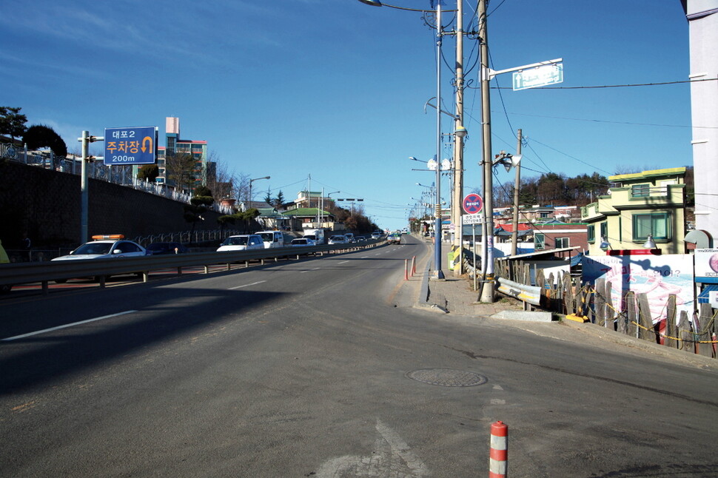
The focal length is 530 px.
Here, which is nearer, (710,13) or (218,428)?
(218,428)

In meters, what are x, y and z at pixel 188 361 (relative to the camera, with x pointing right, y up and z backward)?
(-2.36, -1.69, -7.29)

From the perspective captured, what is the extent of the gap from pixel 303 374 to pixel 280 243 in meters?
32.2

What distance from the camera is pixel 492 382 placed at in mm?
6723

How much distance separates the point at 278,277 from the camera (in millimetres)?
21359

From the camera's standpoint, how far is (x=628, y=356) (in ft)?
29.3

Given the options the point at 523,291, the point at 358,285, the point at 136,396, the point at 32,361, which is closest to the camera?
the point at 136,396

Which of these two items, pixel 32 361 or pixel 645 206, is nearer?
pixel 32 361

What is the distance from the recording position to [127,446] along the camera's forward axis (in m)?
4.40

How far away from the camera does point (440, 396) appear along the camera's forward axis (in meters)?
6.00

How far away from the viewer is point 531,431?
4.99m

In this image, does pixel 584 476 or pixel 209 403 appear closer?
pixel 584 476

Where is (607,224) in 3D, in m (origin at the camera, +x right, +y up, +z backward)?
(17.16, 1.00, -36.41)

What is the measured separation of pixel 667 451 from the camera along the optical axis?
460 centimetres

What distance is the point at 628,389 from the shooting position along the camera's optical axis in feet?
21.9

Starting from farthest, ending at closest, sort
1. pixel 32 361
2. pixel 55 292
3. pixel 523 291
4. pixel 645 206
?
pixel 645 206
pixel 55 292
pixel 523 291
pixel 32 361

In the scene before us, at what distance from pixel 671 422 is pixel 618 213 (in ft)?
107

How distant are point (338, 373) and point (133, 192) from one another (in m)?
37.7

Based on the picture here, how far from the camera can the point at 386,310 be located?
13.3m

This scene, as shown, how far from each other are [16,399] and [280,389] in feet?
8.94

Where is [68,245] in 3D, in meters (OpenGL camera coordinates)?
(-17.44, -0.38, -31.62)

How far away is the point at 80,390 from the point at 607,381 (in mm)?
6515

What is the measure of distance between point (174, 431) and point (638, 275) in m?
21.8
